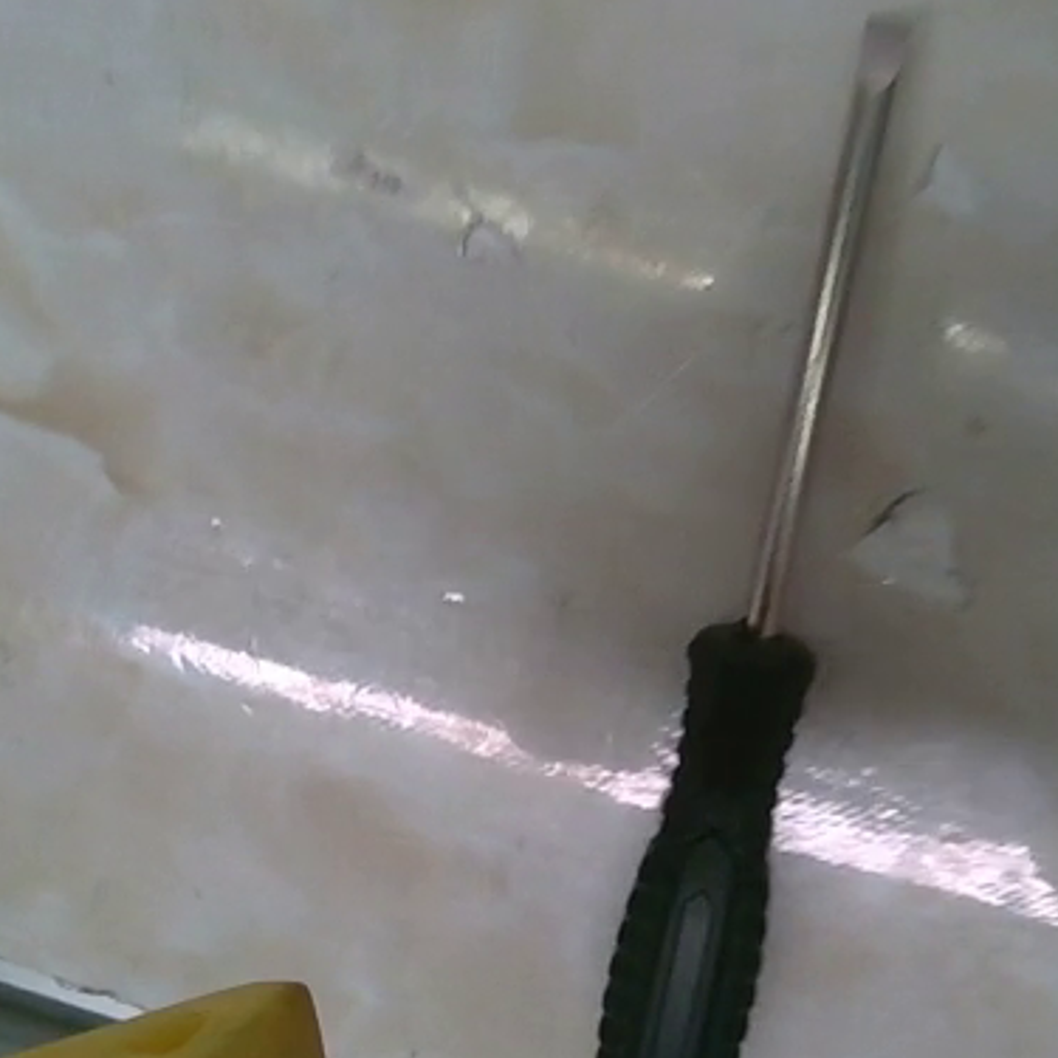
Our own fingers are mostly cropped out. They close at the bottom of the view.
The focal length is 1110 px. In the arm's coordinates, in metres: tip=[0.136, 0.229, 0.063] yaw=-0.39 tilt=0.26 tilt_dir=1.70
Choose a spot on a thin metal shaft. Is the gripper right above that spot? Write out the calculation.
Thin metal shaft: pixel (890, 35)
Going straight down, the gripper lands at: (744, 811)
Gap right in the picture ≈ 0.015 m
Gap up in the picture ≈ 0.093 m
Picture right, in the arm's axes = (cos(yaw), sin(yaw)) = (cos(-0.39), sin(-0.39)) = (0.925, -0.380)
Picture up, in the arm's axes = (-sin(yaw), cos(yaw)) = (0.380, 0.925)
Move = gap right × picture right + gap up × picture up = 0.015 × (0.925, -0.380) + 0.093 × (0.380, 0.925) = (0.049, 0.080) m
Target = tip + move = (0.136, 0.229) + (0.049, 0.080) = (0.185, 0.309) m
Length of the move = √(0.049² + 0.080²) = 0.094 m
Lined up (within 0.02 m)? 0.094 ≥ 0.02, so no
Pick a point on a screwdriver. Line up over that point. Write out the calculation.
Screwdriver: pixel (695, 923)
Going straight down, the gripper lands at: (744, 811)
Gap right in the picture ≈ -0.006 m
Gap up in the picture ≈ -0.014 m
Picture right, in the arm's axes = (cos(yaw), sin(yaw)) = (cos(-0.39), sin(-0.39)) = (0.925, -0.380)
Picture up, in the arm's axes = (-sin(yaw), cos(yaw)) = (0.380, 0.925)
Move = gap right × picture right + gap up × picture up = -0.006 × (0.925, -0.380) + (-0.014) × (0.380, 0.925) = (-0.011, -0.011) m
Target = tip + move = (0.136, 0.229) + (-0.011, -0.011) = (0.125, 0.218) m
Length of the move = √((-0.011)² + (-0.011)²) = 0.016 m
Lined up before the move (within 0.02 m)? 0.016 < 0.02, so yes
